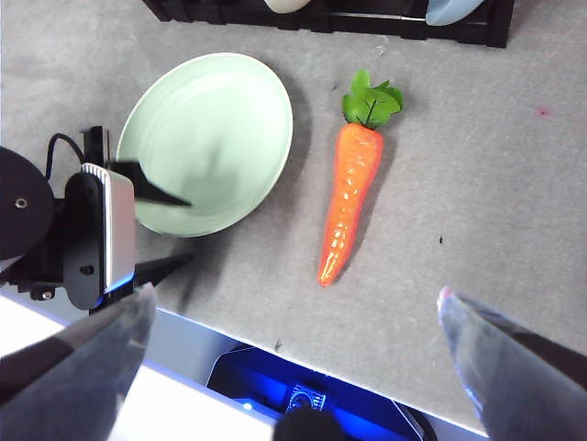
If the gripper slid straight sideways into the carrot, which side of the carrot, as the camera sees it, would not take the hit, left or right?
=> right
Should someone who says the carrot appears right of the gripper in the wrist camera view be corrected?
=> no
